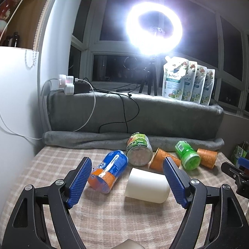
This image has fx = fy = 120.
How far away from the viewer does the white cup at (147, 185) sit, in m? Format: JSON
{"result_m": 0.218}

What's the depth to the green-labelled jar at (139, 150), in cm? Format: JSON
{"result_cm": 33.8}

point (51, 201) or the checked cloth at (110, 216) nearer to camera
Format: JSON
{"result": "point (51, 201)"}

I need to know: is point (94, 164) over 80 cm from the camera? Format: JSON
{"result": false}

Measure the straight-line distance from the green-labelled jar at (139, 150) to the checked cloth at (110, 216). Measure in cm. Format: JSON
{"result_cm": 20.1}

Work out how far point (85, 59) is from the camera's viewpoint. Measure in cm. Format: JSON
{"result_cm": 96.9}

